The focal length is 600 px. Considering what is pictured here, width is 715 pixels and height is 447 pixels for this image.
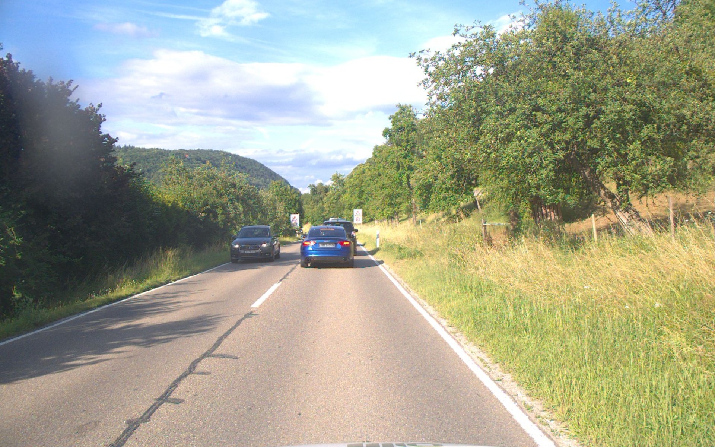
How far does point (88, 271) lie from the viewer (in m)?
21.9

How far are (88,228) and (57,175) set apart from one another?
190 cm

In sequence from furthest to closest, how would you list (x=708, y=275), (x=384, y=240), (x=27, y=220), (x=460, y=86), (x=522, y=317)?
(x=384, y=240) → (x=27, y=220) → (x=460, y=86) → (x=522, y=317) → (x=708, y=275)

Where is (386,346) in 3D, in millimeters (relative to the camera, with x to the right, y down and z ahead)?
(285, 1485, 7404)

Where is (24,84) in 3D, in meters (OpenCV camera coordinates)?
(-10.29, -3.92, 18.27)

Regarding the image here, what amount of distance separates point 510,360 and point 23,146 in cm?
1619

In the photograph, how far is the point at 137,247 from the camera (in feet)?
90.1

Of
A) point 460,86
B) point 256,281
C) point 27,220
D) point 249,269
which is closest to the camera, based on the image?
point 460,86

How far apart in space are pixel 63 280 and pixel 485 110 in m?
15.0

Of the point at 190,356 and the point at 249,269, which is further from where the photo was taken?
the point at 249,269

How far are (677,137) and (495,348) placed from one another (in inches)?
446

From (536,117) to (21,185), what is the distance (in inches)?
551

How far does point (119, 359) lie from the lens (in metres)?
6.75

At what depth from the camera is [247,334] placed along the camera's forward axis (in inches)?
323

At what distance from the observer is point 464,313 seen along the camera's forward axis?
941 centimetres

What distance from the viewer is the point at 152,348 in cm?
729

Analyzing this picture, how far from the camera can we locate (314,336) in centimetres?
798

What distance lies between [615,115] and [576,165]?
7.16 ft

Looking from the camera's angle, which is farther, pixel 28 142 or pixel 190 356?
pixel 28 142

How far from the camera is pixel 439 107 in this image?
13661mm

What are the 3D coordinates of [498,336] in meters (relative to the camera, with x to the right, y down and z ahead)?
(1.67, 1.37, 7.43)

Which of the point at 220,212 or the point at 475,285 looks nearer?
the point at 475,285

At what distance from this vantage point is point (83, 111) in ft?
66.0
